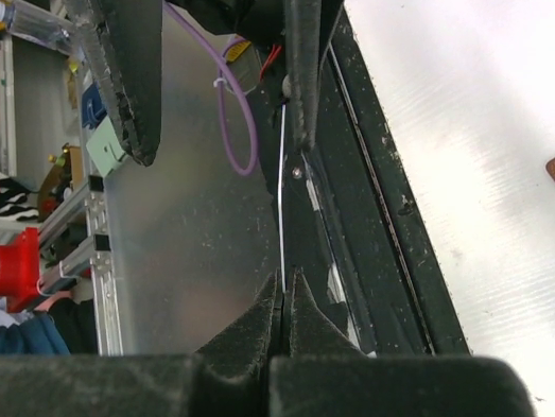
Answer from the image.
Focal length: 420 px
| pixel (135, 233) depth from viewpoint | 69 cm |
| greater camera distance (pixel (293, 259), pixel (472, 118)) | pixel (293, 259) |
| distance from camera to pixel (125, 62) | 11 cm |
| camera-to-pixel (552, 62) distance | 29 cm |
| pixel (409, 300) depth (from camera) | 35 cm |
